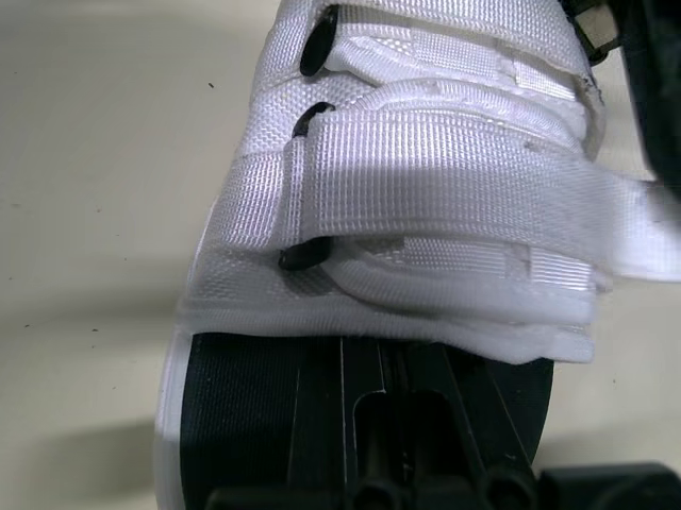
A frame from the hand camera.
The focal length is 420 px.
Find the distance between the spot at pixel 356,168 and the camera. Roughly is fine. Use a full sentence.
From the look of it, the spot at pixel 356,168 is 66mm from the camera.

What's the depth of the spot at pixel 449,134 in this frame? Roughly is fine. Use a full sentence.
From the viewpoint of this photo, the spot at pixel 449,134 is 69mm away.

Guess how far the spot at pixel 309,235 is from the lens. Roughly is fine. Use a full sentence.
The spot at pixel 309,235 appears at a camera distance of 68mm.

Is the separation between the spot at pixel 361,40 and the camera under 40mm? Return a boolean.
false

